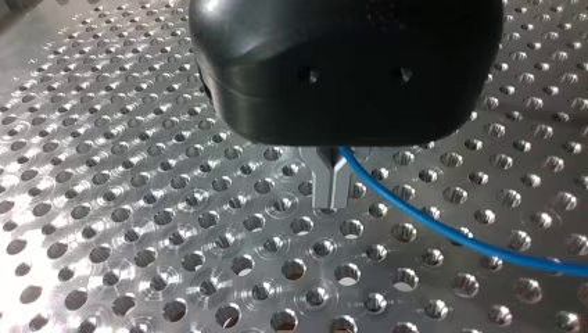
Range to the spot at (115, 244) in cm?
17.6 centimeters
Range to the spot at (197, 169) in cm?
20.0 centimeters
Range to the spot at (124, 303) in cm?
16.1 centimeters
Range to the spot at (107, 208) in cm?
19.0 centimeters
Range to the spot at (301, 161) in cm?
19.5 centimeters
Range to the spot at (264, 201) in cm?
18.2 centimeters
Quick sanity check: the spot at (103, 255) more than 30 centimeters out from the camera? True or false?
False
What's the 3D distance the spot at (103, 255) to the spot at (301, 161) in cm?
9.3 centimeters
